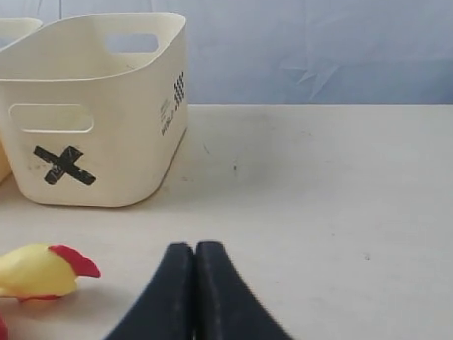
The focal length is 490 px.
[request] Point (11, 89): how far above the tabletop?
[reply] 134 millimeters
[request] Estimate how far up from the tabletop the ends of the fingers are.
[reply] 195 millimeters
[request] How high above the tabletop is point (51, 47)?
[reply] 116 millimeters
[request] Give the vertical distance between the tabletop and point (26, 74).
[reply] 108 millimeters
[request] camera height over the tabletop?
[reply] 281 millimeters
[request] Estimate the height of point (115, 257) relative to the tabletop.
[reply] 0 millimeters
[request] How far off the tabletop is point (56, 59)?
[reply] 101 millimeters
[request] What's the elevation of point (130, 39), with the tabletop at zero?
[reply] 100 millimeters
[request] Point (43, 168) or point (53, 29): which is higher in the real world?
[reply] Point (53, 29)
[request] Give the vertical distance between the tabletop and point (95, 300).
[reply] 0 millimeters
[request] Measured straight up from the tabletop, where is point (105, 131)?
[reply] 93 millimeters
